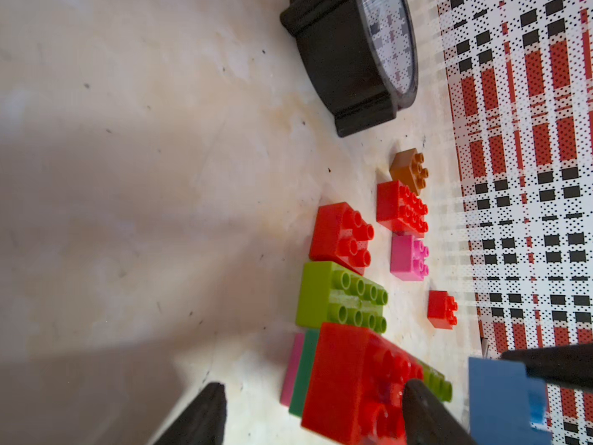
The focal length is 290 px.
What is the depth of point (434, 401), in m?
0.082
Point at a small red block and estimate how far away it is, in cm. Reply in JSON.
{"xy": [442, 306], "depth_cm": 31.5}
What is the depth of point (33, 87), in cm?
7.6
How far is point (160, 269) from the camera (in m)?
0.098
